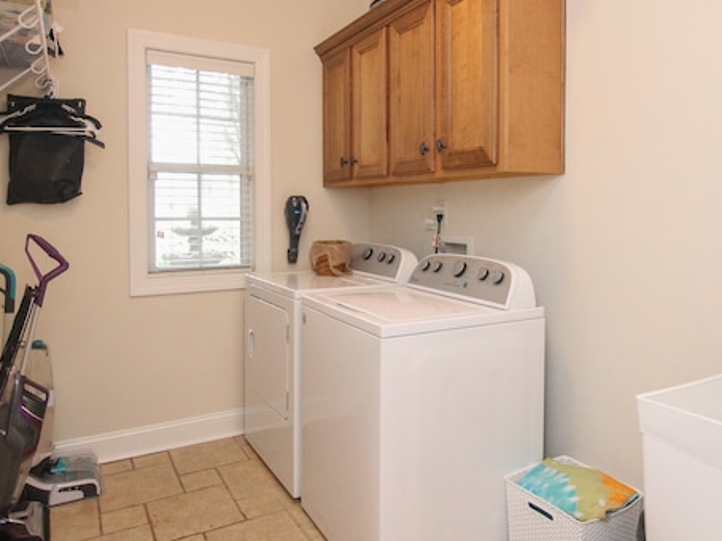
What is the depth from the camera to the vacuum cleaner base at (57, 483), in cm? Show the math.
Edge pixels: (23, 489), (101, 483)
Real span across the view ≈ 34.9 cm
Span in pixels = √((101 − 23)² + (489 − 483)²) = 78 px
Focal length ≈ 530 px
Depth = focal length × real span / span in pixels = 530 × 34.9 / 78 = 237.1 cm
